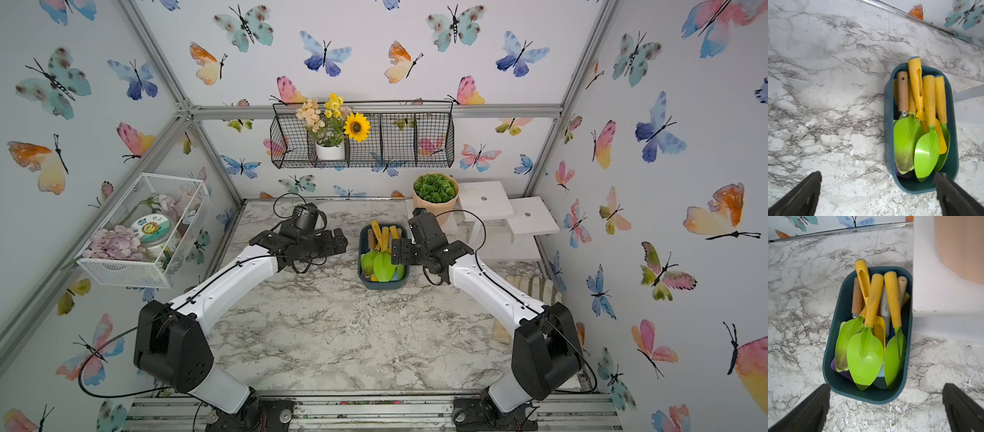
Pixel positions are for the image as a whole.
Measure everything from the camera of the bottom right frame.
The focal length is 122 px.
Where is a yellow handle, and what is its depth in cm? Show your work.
Location: (875, 300)
Endpoints: (868, 326), (879, 274)
Size in pixels = sqrt((879 - 868)**2 + (326 - 274)**2) = 53 px
Real size ~ 9.9 cm
Distance from the camera = focal length * real size / size in pixels = 122 * 9.9 / 53 = 22.8 cm
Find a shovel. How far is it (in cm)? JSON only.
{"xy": [865, 354], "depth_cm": 20.8}
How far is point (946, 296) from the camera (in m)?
0.116
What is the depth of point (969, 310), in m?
0.108
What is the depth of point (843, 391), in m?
0.213
